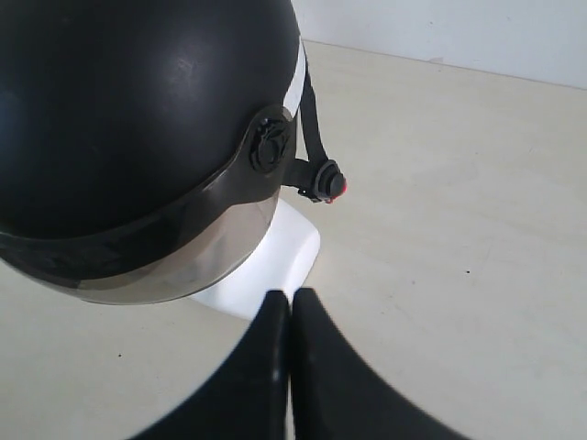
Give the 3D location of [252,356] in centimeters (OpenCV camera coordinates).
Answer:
(-0.7, 2.9, 8.4)

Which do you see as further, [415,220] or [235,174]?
[415,220]

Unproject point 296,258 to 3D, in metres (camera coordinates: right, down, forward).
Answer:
(0.005, 0.060, 0.466)

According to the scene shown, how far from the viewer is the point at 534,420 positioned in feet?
1.313

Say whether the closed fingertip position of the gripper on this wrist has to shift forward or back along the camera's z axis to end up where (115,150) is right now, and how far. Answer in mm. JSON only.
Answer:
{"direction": "forward", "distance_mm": 96}

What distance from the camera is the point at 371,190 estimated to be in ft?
1.882

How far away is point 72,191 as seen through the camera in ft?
0.723

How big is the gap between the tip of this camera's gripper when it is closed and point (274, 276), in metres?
0.340

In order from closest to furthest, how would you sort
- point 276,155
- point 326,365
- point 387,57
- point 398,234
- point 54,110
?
1. point 326,365
2. point 54,110
3. point 276,155
4. point 398,234
5. point 387,57

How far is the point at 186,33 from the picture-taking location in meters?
0.217

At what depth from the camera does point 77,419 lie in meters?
0.471

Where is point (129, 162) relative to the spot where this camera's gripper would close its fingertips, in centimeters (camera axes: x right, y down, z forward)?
(-7.8, -5.1, 10.0)

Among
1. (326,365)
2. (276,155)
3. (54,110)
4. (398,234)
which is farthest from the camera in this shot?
(398,234)

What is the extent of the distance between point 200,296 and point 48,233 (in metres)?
0.251

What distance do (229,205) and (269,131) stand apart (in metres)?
0.050

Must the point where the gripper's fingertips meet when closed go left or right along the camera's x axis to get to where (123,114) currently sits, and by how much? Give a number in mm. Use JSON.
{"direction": "left", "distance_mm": 78}

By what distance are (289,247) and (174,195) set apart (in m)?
0.243

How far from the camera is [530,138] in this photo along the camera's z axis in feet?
1.893

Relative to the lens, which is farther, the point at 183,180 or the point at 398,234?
the point at 398,234

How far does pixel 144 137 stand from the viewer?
21.8 cm

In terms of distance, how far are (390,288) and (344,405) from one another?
0.442 m

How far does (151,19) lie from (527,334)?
0.430 m

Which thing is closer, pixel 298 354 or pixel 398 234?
pixel 298 354

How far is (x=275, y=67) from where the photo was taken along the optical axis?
0.850 feet

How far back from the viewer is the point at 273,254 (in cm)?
45.8

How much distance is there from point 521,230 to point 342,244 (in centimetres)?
19.8

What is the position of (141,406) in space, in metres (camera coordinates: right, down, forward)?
(-0.154, 0.210, 0.467)
